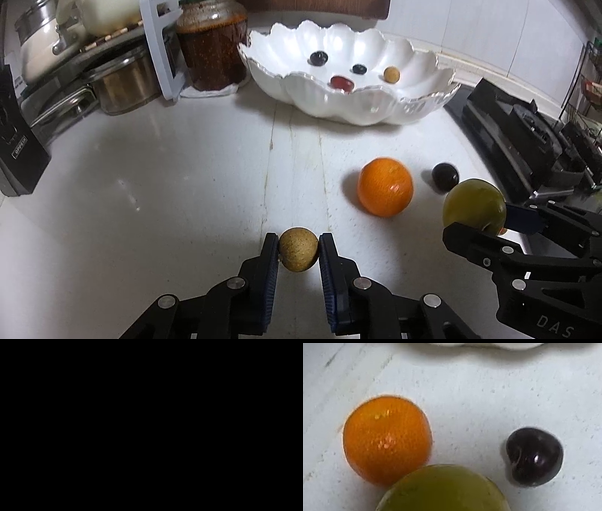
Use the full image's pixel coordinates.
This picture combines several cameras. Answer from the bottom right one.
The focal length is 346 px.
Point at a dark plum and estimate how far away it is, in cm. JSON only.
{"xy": [534, 456], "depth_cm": 15.4}
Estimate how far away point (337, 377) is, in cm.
24.1
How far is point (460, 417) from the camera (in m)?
0.20
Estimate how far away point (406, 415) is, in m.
0.16
